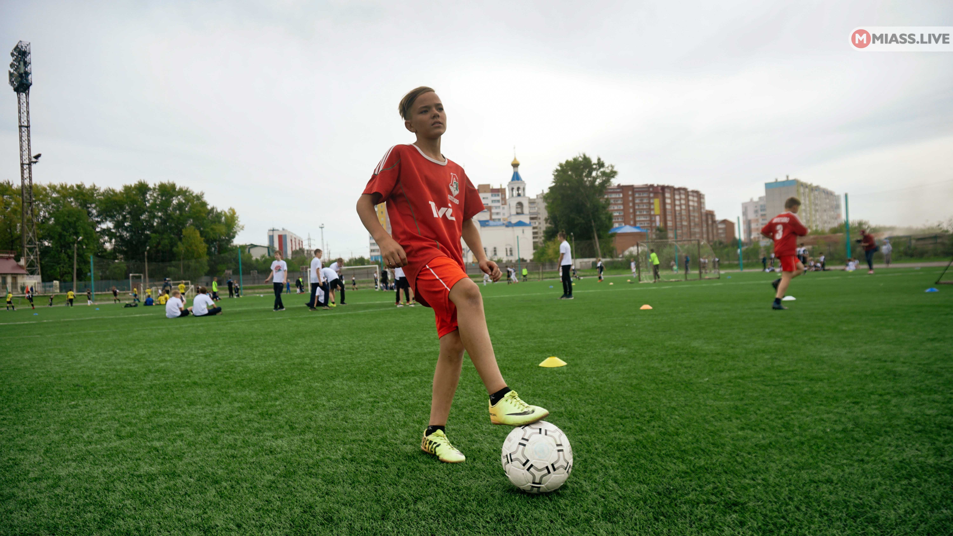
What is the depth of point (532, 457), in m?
2.084
